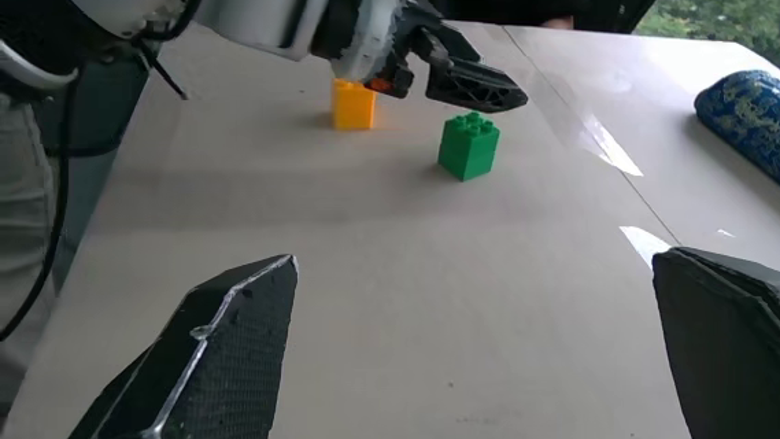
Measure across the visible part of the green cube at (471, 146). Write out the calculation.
True size ≈ 4.2 cm
Edge pixels: (442, 140), (495, 152)
Size in pixels = √((495 - 442)² + (152 - 140)²) = 54 px
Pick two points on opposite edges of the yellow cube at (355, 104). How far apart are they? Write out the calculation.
True size ≈ 3.4 cm
Edge pixels: (332, 104), (374, 104)
Size in pixels = 374 - 332 = 42 px
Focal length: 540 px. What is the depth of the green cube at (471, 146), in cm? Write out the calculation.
Depth = focal length · true size / size in pixels = 540 · 4.2 / 54 = 42.0 cm
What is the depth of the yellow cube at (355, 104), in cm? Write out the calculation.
Depth = focal length · true size / size in pixels = 540 · 3.4 / 42 = 43.7 cm
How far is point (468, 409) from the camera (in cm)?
25.8
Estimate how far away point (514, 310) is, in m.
0.31
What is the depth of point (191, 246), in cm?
31.7
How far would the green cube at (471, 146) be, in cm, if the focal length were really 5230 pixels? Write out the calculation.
Depth = focal length · true size / size in pixels = 5230 · 4.2 / 54 = 406.8 cm
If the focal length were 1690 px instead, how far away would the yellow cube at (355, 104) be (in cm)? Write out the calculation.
Depth = focal length · true size / size in pixels = 1690 · 3.4 / 42 = 136.8 cm
